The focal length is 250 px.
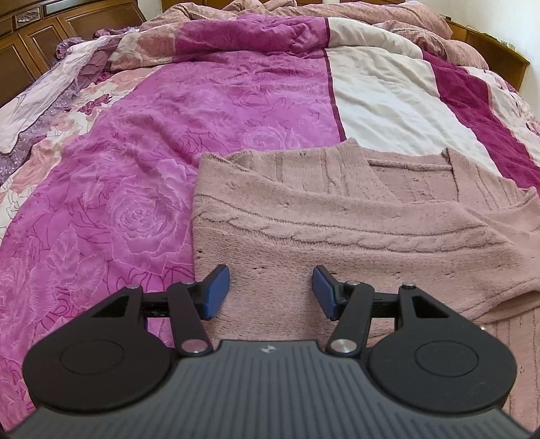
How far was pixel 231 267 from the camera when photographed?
16.2 cm

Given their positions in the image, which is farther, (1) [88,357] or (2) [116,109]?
(2) [116,109]

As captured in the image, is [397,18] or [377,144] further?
[397,18]

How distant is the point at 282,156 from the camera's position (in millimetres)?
256

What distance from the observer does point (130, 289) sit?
3.40 inches

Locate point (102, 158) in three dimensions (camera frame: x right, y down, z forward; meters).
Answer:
(-0.220, -0.070, 0.272)

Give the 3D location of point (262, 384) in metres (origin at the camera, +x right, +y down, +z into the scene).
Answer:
(-0.002, 0.038, 0.047)

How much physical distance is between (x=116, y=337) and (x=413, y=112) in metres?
0.48

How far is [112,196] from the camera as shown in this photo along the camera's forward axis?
0.740 ft

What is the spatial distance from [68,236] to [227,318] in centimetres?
18.9

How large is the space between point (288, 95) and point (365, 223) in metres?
0.29

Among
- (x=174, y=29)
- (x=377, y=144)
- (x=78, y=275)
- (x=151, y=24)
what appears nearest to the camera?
(x=78, y=275)

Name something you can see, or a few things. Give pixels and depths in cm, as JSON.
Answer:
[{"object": "bunched duvet", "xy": [270, 30], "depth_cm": 49.8}, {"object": "dusty-pink knitted sweater", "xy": [337, 215], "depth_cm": 20.1}]

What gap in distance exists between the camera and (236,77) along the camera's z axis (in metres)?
0.45

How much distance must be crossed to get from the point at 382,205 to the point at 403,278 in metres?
0.07

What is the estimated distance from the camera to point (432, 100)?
42.9cm

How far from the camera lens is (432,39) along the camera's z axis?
20.93 inches

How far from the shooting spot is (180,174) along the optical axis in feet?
0.79
